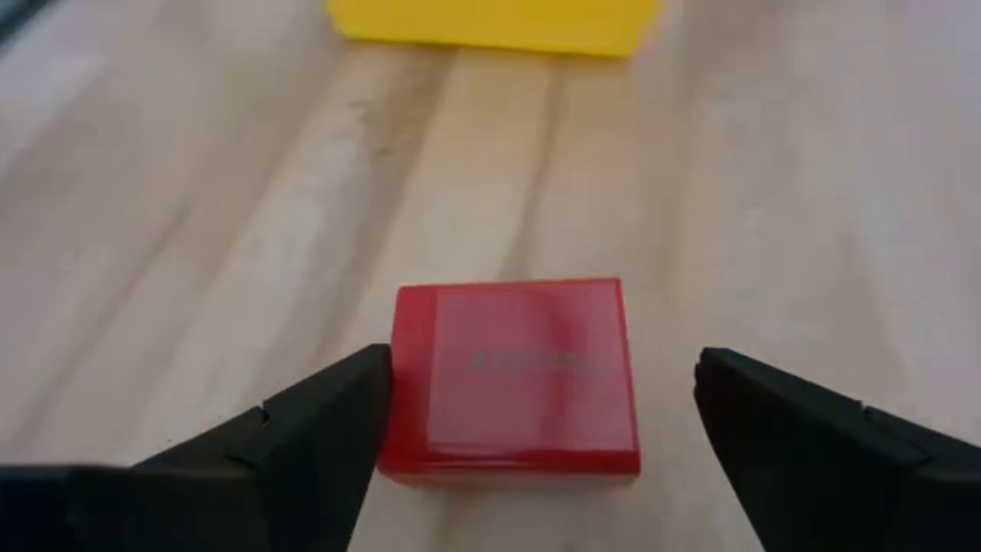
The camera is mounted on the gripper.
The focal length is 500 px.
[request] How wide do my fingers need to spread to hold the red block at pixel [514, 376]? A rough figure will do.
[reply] 50 millimeters.
